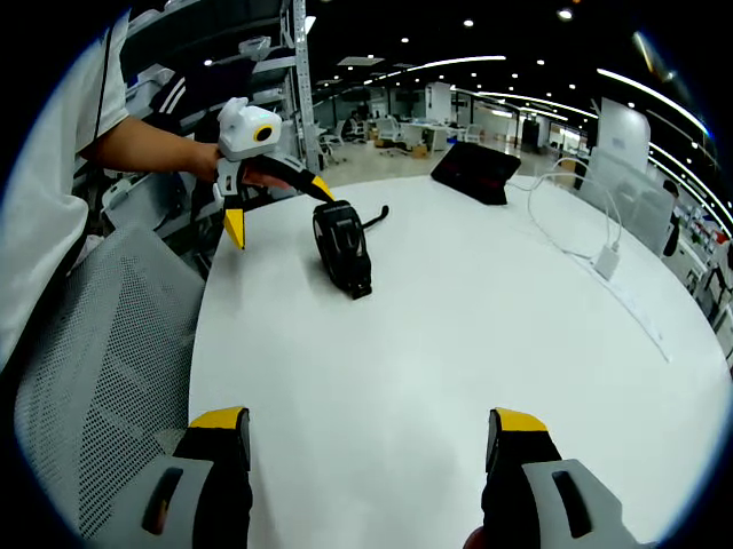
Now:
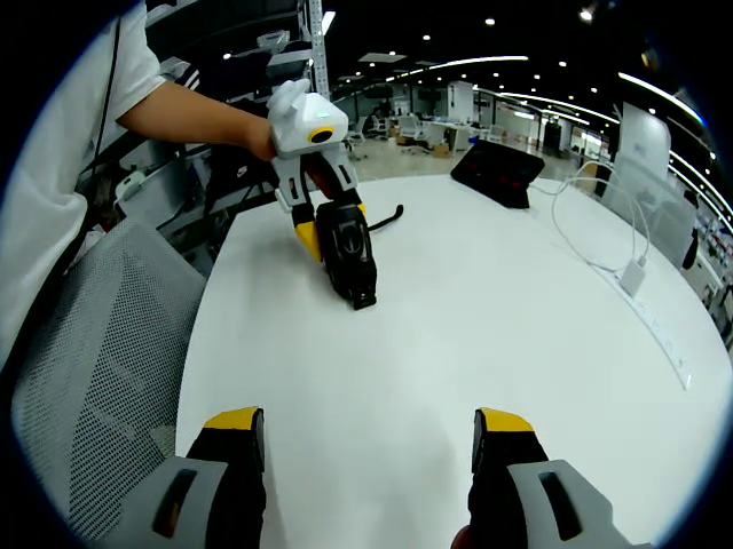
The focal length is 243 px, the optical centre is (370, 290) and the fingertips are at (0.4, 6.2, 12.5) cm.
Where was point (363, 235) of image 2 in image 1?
[359, 231]
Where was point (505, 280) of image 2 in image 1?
[487, 270]
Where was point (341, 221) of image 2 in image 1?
[339, 219]
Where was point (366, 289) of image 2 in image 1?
[363, 281]
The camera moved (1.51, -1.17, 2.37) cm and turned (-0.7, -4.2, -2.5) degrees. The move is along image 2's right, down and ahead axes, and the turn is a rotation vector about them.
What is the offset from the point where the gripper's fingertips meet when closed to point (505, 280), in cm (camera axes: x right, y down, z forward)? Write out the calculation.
Same point in image 1: (487, 270)
Lens distortion: too large to triangulate
Depth by eye: about 25.3 cm
Right of the camera: about 15.8 cm
Down from the camera: about -1.1 cm
Offset = (right, down, depth) - fingertips = (15.8, -1.1, 25.3) - (0.4, 6.2, 12.5) = (15.4, -7.3, 12.8) cm
Would closing now pinch that exact spot? no
